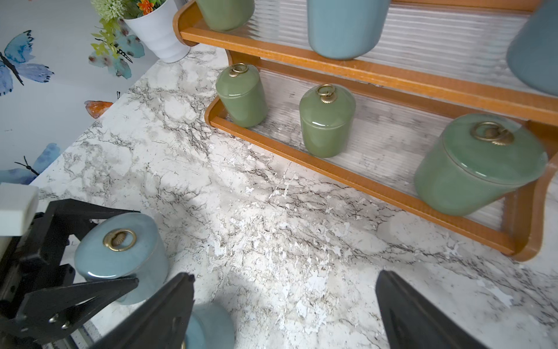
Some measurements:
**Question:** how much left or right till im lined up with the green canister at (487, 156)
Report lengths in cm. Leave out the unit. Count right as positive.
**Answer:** +18.3

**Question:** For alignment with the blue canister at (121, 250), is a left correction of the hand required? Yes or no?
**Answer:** yes

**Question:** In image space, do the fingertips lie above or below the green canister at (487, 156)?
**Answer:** below

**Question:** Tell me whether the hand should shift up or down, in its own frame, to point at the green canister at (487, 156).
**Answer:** up

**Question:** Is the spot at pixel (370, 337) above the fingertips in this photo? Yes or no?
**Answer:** no

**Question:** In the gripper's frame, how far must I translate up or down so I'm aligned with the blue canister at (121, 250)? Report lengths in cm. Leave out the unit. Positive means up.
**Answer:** -8.3

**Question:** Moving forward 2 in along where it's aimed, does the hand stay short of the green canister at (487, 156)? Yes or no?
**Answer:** yes

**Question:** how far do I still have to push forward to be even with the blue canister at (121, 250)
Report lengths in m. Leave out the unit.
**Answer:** 0.097

